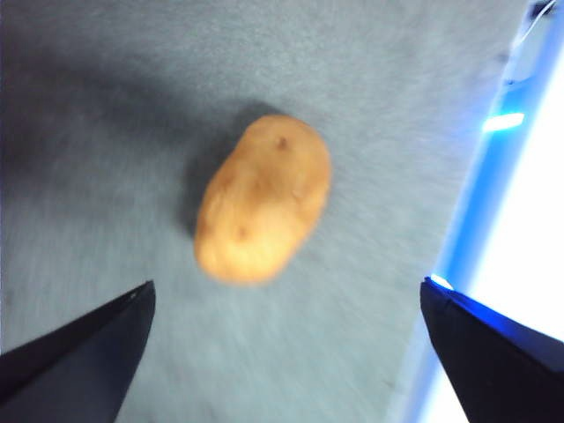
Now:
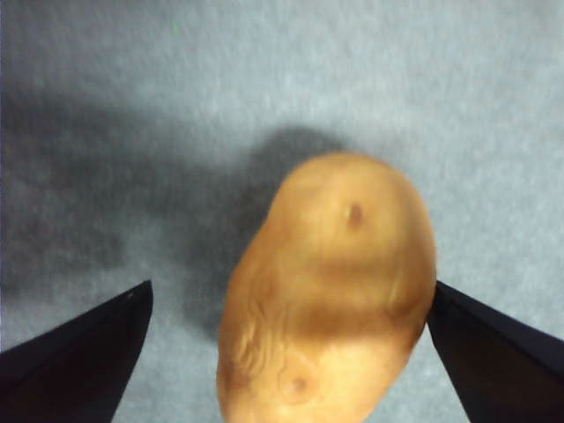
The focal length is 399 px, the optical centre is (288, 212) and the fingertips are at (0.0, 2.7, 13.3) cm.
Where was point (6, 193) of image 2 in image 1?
[71, 121]
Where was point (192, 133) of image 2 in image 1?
[195, 98]
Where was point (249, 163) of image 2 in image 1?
[228, 120]
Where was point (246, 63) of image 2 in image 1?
[233, 60]
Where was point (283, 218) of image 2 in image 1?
[243, 142]
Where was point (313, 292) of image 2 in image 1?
[254, 181]
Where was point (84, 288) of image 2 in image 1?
[112, 187]
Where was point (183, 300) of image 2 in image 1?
[176, 203]
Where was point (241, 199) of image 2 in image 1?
[220, 142]
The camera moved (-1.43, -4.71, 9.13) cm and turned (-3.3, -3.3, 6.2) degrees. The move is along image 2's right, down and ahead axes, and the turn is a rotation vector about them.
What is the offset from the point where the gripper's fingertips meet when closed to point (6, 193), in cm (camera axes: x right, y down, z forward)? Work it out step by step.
Same point in image 1: (71, 121)
Lens distortion: small
With the camera's turn undone = (71, 121) rotated by (3.3, 3.3, -6.2) degrees = (88, 122)
Shift in x = 88 - 6 = 82 px
Pixels from centre = 88 - 288 = -200 px
Depth = (focal length × move right - pixels from centre × move ahead) / shift = (399 × (-1.43) - (-200) × 9.13) / 82 = (-570.57 - (-1826)) / 82 = 1255.43 / 82 = 15.3 cm
Right of the camera = (x - centre x) × depth / focal length = (6 - 288) × 15.3 / 399 = -10.8 cm
Down from the camera = (y - centre y) × depth / focal length = (193 - 212) × 15.3 / 399 = -0.7 cm
From the fingertips = (right, down, depth) - fingertips = (-10.8, -0.7, 15.3) - (0.0, 2.7, 13.3) = (-10.8, -3.4, 2.0) cm
Between the fingers? no
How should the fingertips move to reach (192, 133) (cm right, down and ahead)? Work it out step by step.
Same point in image 1: (195, 98)
Lens distortion: small
With the camera's turn undone = (195, 98) rotated by (3.3, 3.3, -6.2) degrees = (204, 84)
Shift in y = 84 - 133 = -49 px
Pixels from centre = 84 - 212 = -128 px
Depth = (focal length × move down - pixels from centre × move ahead) / shift = (399 × (-4.71) - (-128) × 9.13) / (-49) = (-1879.29 - (-1168.64)) / (-49) = -710.65 / (-49) = 14.5 cm
Right of the camera = (x - centre x) × depth / focal length = (192 - 288) × 14.5 / 399 = -3.5 cm
Down from the camera = (y - centre y) × depth / focal length = (133 - 212) × 14.5 / 399 = -2.9 cm
From the fingertips = (right, down, depth) - fingertips = (-3.5, -2.9, 14.5) - (0.0, 2.7, 13.3) = (-3.5, -5.6, 1.2) cm
Between the fingers? no
